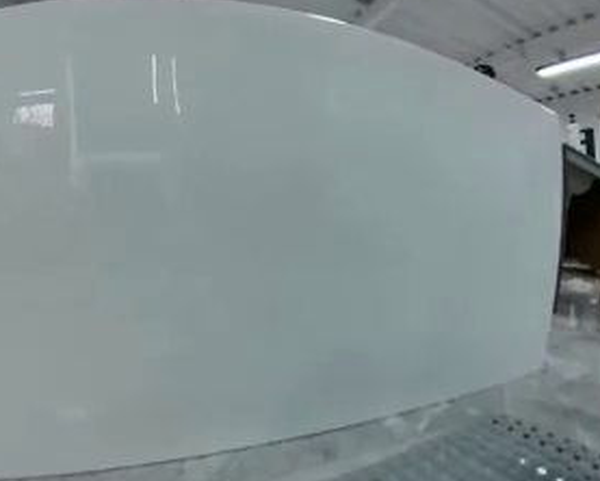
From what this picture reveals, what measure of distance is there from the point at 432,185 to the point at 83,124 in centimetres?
42.5

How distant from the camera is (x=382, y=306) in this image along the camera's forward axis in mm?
424

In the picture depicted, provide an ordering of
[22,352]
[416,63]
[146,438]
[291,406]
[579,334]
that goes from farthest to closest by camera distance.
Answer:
1. [579,334]
2. [416,63]
3. [291,406]
4. [146,438]
5. [22,352]

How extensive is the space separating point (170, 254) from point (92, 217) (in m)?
0.087

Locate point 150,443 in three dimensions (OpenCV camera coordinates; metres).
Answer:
(-0.175, 0.229, 0.306)

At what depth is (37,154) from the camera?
27.6 centimetres

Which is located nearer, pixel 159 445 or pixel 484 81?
pixel 159 445

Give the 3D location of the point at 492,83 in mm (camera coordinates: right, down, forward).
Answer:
(317, -275, 514)

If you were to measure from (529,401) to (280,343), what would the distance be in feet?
1.451

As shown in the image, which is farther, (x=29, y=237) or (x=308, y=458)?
(x=308, y=458)

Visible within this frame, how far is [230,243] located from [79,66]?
0.808 ft

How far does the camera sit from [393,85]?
1.412 feet

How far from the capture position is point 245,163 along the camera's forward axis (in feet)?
1.169

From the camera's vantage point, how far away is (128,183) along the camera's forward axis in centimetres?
31.1

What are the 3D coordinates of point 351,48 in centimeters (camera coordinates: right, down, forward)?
(6.6, -24.4, 40.8)

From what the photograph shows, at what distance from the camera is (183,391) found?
0.325 metres

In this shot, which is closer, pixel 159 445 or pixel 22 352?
pixel 22 352

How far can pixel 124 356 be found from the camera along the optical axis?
303 millimetres

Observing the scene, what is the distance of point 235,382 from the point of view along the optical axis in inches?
13.70

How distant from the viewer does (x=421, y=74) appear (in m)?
0.451

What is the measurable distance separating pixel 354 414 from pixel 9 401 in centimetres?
43.8

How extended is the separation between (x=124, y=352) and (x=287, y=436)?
0.233 m

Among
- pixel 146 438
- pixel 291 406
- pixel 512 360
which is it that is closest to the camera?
pixel 146 438
